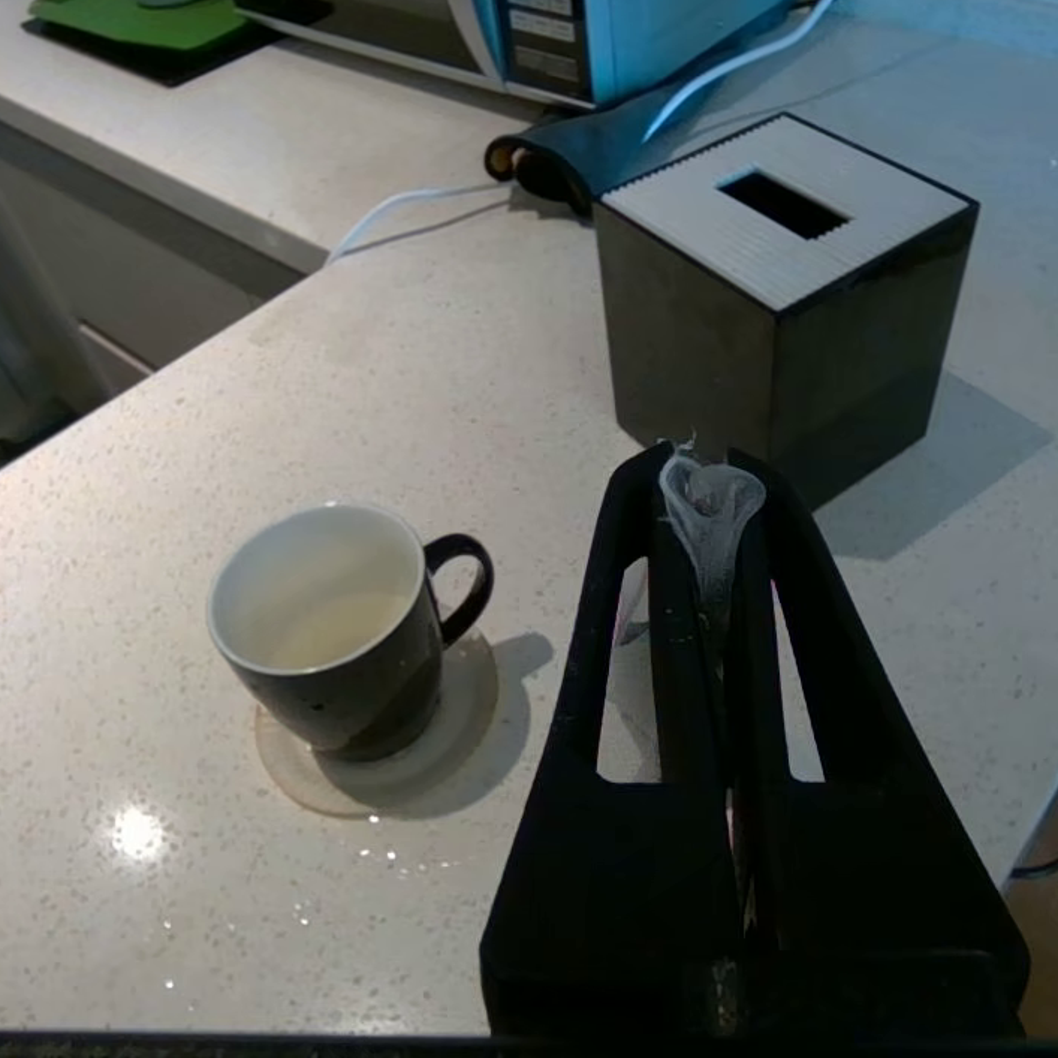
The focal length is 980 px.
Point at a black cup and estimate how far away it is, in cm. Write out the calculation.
Pixel: (332, 636)
Edges: (226, 563), (441, 667)
Size in the image = sqrt((441 - 226)^2 + (667 - 563)^2) = 239 px
Real size: about 10.0 cm
Distance from the camera = focal length * real size / size in the image = 980 * 10.0 / 239 = 41.0 cm
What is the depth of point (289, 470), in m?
0.569
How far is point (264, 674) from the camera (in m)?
0.375
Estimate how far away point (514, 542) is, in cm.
52.3
